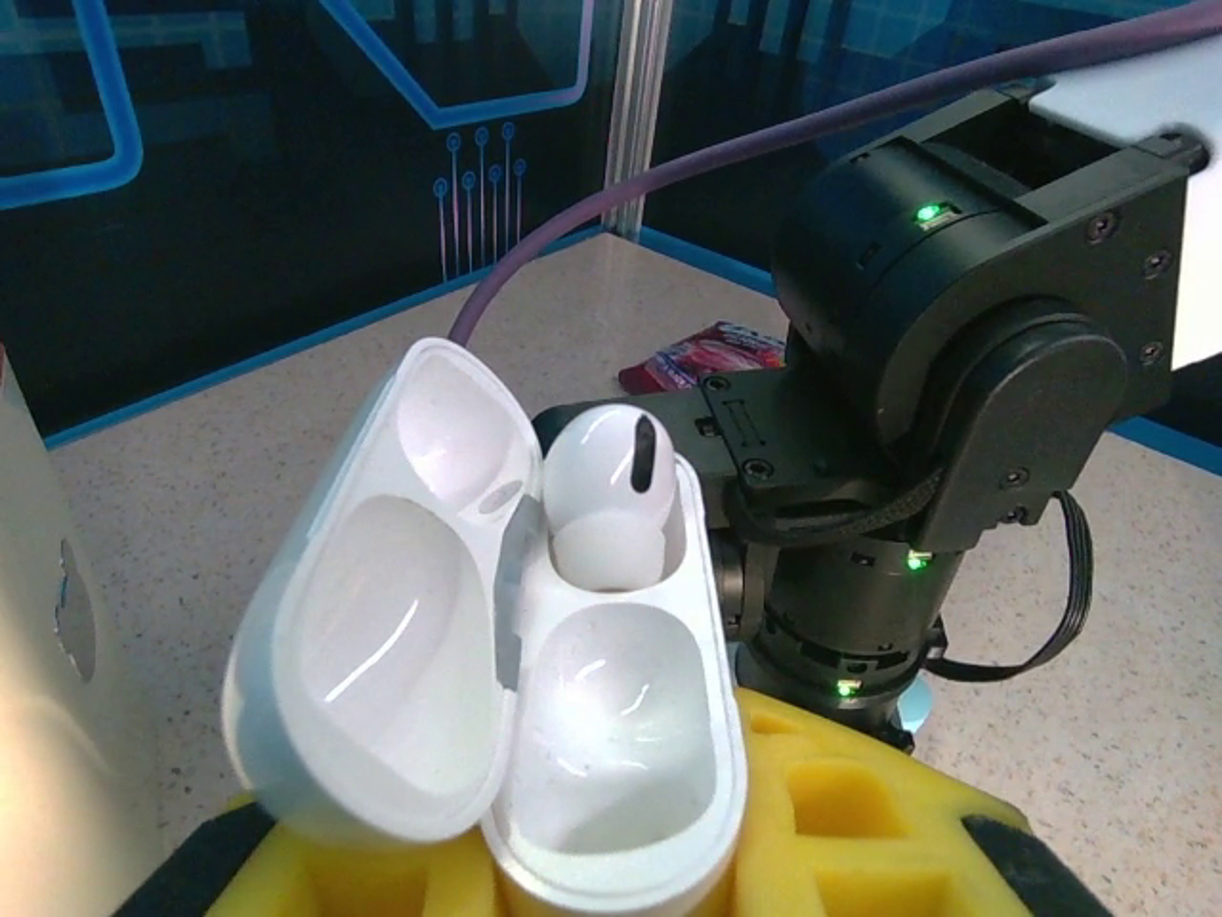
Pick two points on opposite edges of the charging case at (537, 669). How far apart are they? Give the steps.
Physical span ≈ 4.0 cm
Opposite edges: (285, 542), (746, 774)
Span in pixels = √((746 − 285)² + (774 − 542)²) = 516 px
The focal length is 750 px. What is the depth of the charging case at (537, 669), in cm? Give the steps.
Distance = focal length × physical span / span in pixels = 750 × 4.0 / 516 = 5.8 cm
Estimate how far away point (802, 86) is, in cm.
75.3
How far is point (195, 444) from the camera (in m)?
0.51
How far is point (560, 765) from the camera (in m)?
0.06
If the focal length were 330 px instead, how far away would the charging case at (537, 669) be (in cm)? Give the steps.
Distance = focal length × physical span / span in pixels = 330 × 4.0 / 516 = 2.6 cm
